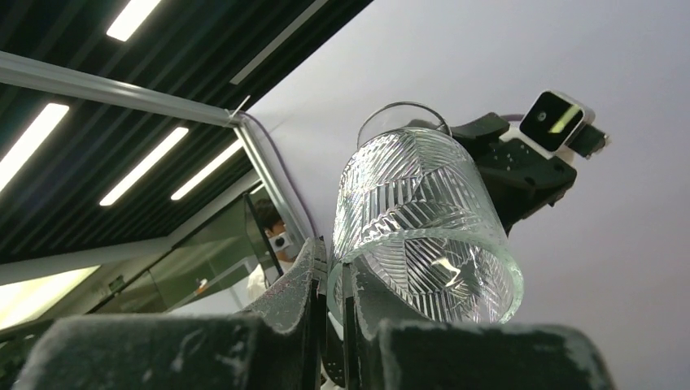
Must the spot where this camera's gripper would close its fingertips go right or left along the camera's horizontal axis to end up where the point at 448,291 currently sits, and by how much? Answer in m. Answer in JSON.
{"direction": "right", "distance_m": 0.049}

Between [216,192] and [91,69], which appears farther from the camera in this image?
[216,192]

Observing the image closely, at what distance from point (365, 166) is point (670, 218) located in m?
0.702

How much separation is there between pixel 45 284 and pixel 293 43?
12.010ft

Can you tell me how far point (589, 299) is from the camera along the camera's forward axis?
25.27 inches

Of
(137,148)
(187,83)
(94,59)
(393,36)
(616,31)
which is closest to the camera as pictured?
(616,31)

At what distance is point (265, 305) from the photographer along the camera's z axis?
3.13 inches

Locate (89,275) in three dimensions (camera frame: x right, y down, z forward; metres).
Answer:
(-3.105, 0.946, 4.228)

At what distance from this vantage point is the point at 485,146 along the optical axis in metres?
0.283

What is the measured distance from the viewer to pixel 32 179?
244.4 cm

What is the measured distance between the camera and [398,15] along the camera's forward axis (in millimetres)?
755

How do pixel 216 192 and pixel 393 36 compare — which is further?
pixel 216 192

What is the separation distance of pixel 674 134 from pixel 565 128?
48.0cm

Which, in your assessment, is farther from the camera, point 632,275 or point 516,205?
point 632,275

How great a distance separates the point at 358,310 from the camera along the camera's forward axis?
0.250ft

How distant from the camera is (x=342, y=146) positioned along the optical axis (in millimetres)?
819

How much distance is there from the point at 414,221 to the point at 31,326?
5.587 metres

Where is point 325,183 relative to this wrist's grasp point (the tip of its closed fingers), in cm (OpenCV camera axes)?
(-4.4, -5.4, 69.3)

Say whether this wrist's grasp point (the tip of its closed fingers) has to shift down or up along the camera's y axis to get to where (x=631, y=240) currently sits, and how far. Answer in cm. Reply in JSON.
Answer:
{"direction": "down", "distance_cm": 5.5}

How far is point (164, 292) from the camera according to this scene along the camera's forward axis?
4.347 metres

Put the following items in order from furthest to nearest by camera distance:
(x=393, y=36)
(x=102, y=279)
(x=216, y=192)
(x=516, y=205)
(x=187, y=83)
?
(x=102, y=279) → (x=216, y=192) → (x=187, y=83) → (x=393, y=36) → (x=516, y=205)

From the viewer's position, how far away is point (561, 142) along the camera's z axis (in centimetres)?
28.7

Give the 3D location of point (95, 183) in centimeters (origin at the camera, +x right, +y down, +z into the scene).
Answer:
(-200.8, -11.3, 280.0)

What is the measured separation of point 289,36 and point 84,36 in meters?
1.129

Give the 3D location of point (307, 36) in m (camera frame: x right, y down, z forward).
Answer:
(-0.256, -1.105, 2.402)

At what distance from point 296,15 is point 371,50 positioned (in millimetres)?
1672

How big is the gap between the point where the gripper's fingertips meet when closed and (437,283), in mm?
48
